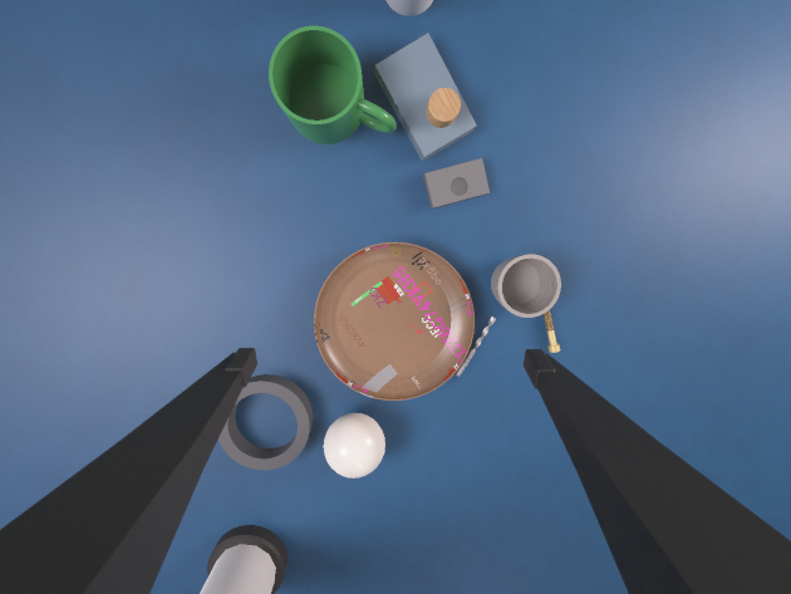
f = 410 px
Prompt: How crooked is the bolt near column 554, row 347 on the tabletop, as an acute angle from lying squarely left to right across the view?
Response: 75°

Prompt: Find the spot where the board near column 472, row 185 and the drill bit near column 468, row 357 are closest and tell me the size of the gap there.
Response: 5 inches

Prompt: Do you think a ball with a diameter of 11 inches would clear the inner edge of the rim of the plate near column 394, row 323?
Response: no

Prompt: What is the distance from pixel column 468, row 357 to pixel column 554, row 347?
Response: 4 inches

